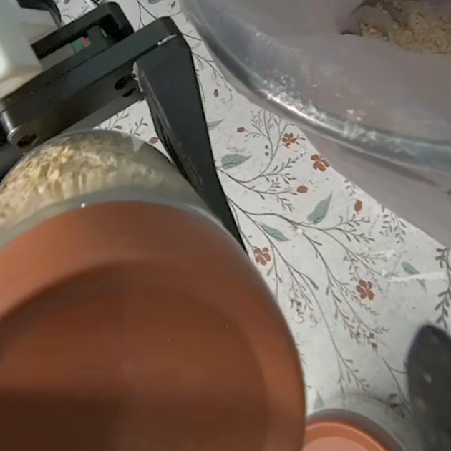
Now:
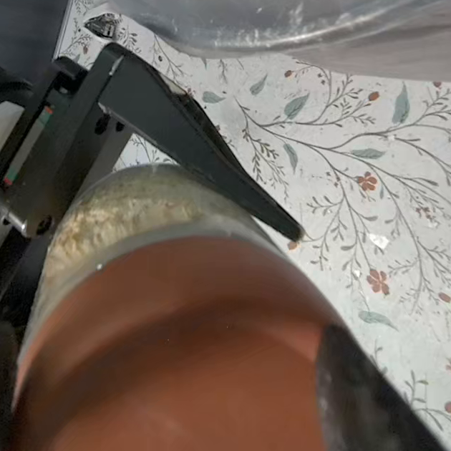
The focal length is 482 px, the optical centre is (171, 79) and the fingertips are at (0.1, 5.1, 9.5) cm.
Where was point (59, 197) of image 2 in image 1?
[50, 123]
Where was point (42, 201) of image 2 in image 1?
[39, 119]
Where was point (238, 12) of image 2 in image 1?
[303, 83]
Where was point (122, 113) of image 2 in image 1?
[152, 83]
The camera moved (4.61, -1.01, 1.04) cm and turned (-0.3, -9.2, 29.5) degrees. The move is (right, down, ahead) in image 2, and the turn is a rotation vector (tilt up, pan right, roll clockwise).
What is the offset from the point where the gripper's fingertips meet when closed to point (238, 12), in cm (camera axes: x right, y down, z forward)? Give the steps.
Same point in image 1: (303, 83)
Lens distortion: small
Without the rotation = (303, 83) rotated by (0.3, 9.2, -29.5) degrees = (370, -9)
Parallax in x = 370 - 238 = 132 px
Pixels from centre = 370 - 171 = 199 px
Depth = (focal length * move right - pixels from centre * move ahead) / parallax = (482 * 4.61 - 199 * 1.04) / 132 = (2222.02 - 206.96) / 132 = 2015.06 / 132 = 15.3 cm
Right of the camera = (x - centre x) * depth / focal length = (238 - 171) * 15.3 / 482 = 2.1 cm
Down from the camera = (y - centre y) * depth / focal length = (12 - 79) * 15.3 / 482 = -2.1 cm
From the fingertips = (right, down, depth) - fingertips = (2.1, -2.1, 15.3) - (0.1, 5.1, 9.5) = (2.0, -7.2, 5.8) cm
Between the fingers? no
